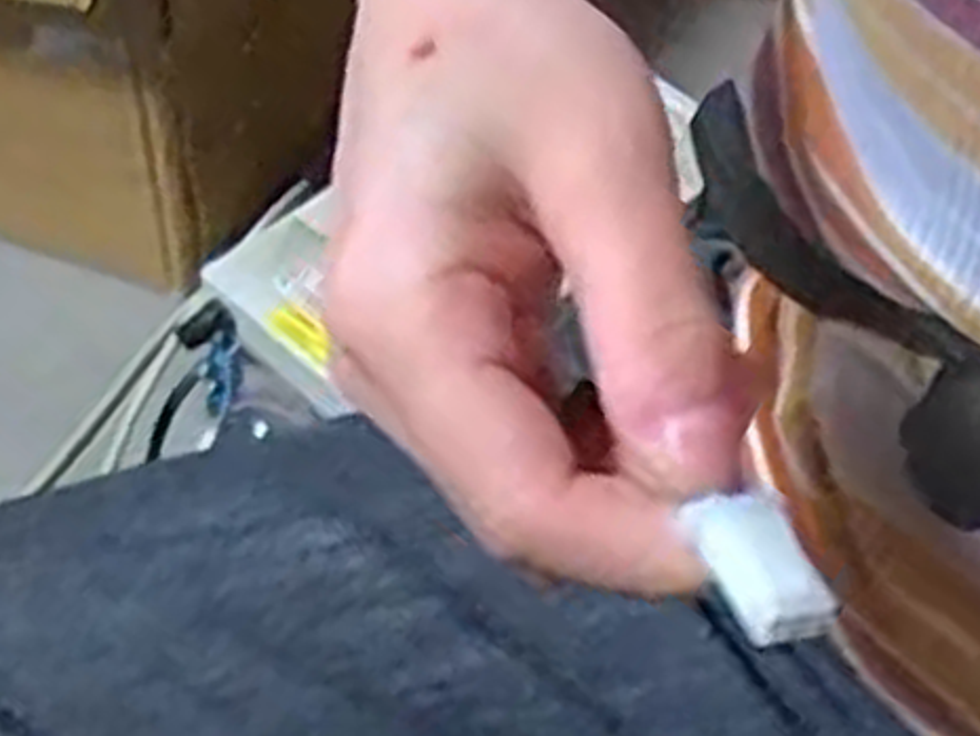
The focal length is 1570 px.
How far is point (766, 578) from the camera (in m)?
0.196
